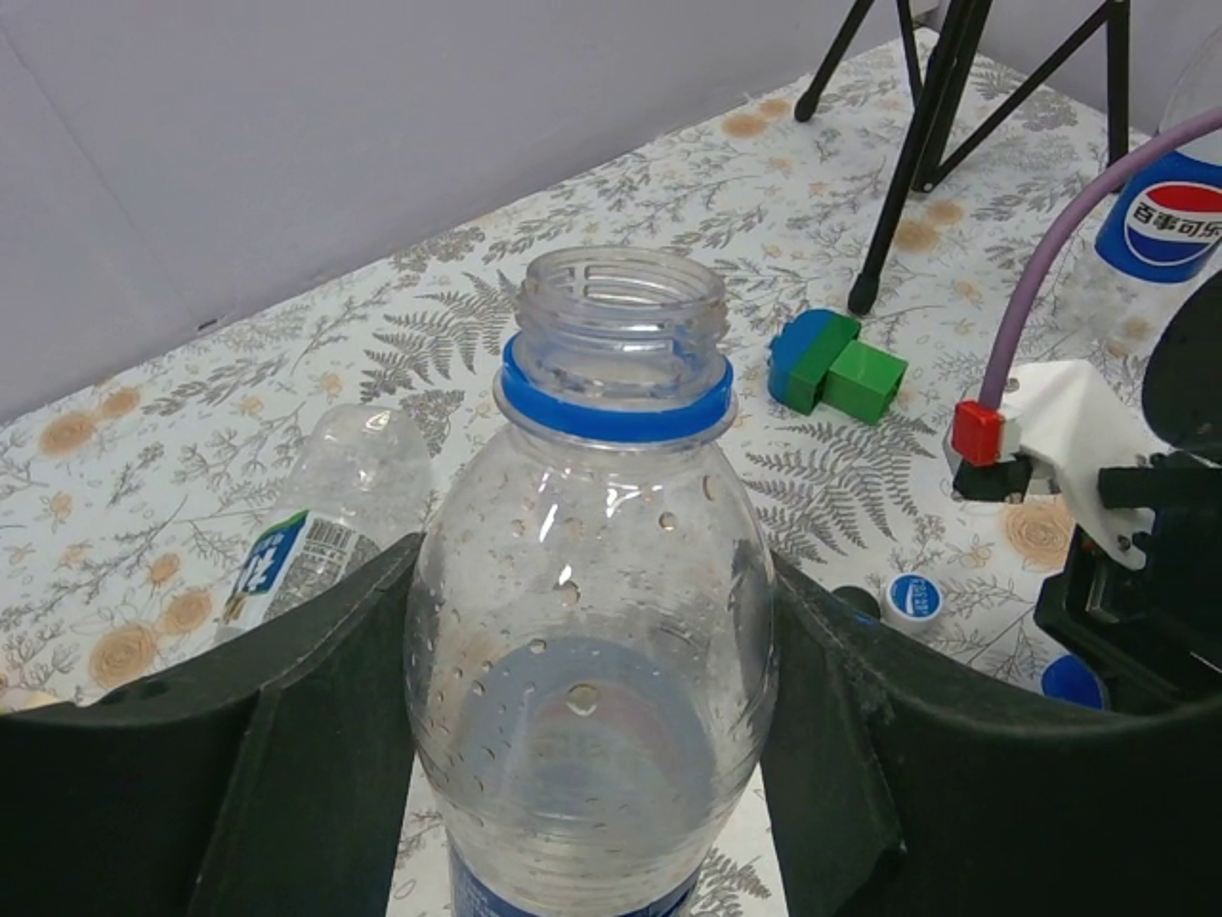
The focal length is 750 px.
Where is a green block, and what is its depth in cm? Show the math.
Location: (863, 377)
Opposite edges: (847, 413), (878, 350)
Size in pixels = sqrt((878 - 847)^2 + (413 - 350)^2) = 70 px
Actual size ≈ 4.3 cm
Depth = focal length * actual size / size in pixels = 750 * 4.3 / 70 = 46.1 cm
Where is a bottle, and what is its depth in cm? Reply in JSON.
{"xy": [592, 667], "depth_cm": 9.9}
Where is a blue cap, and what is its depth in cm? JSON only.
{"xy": [1066, 679], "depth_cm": 36.6}
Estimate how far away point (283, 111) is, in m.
0.520
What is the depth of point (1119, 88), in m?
0.521
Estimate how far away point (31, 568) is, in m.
0.475
